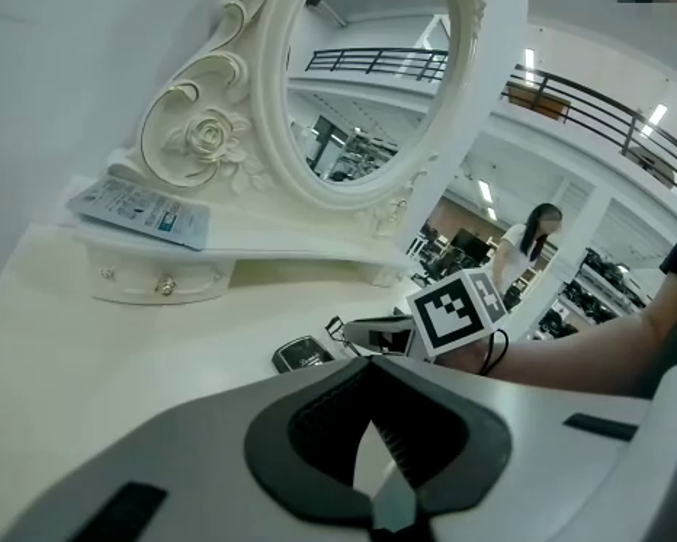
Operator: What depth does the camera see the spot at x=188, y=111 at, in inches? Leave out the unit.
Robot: 8.3
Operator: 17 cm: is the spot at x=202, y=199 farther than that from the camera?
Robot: Yes
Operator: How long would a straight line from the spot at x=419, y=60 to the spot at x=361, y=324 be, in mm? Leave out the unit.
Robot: 4799
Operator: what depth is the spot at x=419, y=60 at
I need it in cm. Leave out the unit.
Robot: 278.5
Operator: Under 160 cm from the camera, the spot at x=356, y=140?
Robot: No
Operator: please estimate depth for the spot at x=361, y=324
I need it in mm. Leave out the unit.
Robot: 281
